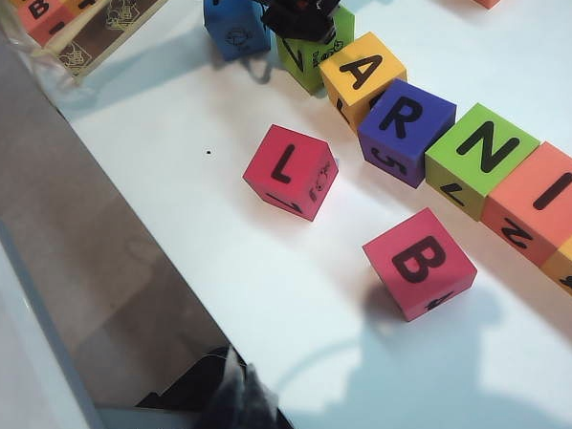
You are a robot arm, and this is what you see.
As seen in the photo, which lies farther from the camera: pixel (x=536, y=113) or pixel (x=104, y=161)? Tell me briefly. Looks like pixel (x=104, y=161).
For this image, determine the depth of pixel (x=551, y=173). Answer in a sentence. It's about 270 mm away.
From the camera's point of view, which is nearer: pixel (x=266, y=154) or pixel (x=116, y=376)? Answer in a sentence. Pixel (x=266, y=154) is nearer the lens.
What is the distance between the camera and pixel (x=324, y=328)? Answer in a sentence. That's 329 mm.
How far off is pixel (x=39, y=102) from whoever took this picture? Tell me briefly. Looks like 1723 mm.
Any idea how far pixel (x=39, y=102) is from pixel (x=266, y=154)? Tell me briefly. Estimated: 1732 mm.
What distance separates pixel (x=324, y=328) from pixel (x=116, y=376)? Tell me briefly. Roughly 1089 mm in a straight line.
